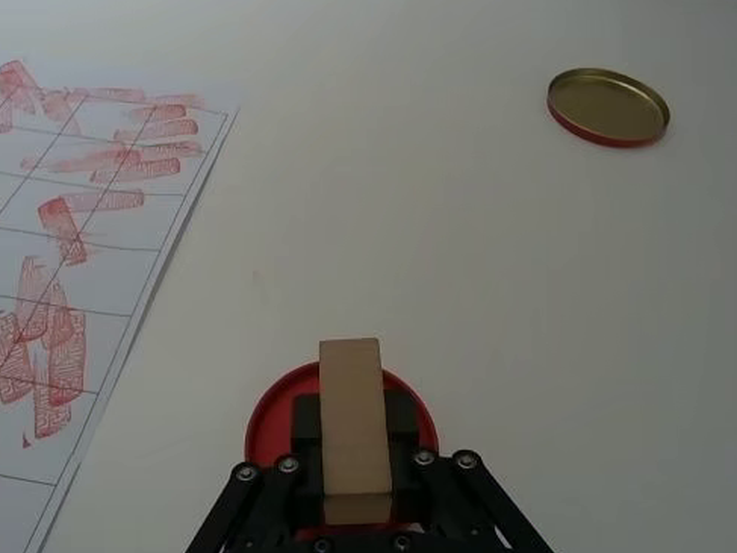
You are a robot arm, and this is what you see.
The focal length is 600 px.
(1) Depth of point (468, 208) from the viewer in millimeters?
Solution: approx. 283 mm
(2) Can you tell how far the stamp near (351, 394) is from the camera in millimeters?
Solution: approx. 164 mm
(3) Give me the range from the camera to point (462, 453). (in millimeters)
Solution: approx. 151 mm
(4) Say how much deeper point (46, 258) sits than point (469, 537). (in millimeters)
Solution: approx. 124 mm
